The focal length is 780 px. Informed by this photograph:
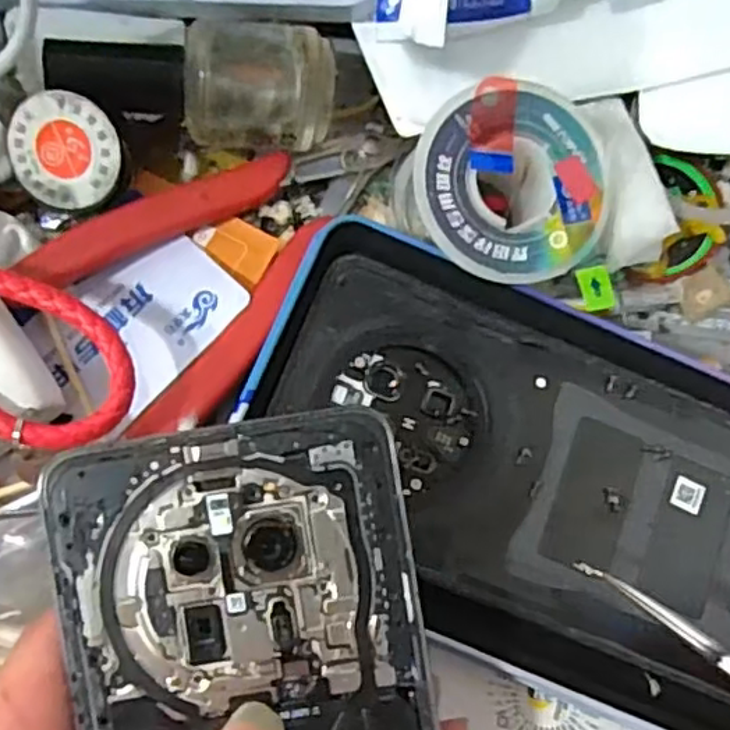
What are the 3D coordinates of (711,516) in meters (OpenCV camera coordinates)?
(0.094, 0.042, 0.215)

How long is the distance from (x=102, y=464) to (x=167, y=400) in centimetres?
5.2

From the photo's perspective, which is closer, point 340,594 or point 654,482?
point 340,594

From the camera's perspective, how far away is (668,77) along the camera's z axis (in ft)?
0.807

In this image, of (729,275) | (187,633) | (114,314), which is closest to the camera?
(187,633)

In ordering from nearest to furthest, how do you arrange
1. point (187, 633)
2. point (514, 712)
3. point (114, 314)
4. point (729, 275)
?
point (187, 633), point (514, 712), point (114, 314), point (729, 275)

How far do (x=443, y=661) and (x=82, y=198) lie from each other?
0.160 m

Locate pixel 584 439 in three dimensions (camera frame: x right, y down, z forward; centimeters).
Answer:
(5.9, 2.1, 21.4)

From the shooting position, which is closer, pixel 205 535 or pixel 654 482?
pixel 205 535

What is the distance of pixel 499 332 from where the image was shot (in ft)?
0.713

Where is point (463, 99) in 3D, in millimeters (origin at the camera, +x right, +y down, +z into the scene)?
(25, -69, 214)

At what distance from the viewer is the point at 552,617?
0.199 m

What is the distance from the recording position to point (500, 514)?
20.2cm

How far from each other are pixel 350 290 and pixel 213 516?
0.263 feet

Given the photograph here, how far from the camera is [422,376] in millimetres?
212

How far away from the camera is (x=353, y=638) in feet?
0.523

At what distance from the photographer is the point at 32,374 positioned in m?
0.197

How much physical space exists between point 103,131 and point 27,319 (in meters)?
0.056

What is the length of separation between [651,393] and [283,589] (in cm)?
12.1

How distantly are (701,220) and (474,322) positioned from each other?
0.281 ft

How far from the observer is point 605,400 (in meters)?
0.218

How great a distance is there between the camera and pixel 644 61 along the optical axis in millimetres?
245

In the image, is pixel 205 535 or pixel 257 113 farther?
pixel 257 113
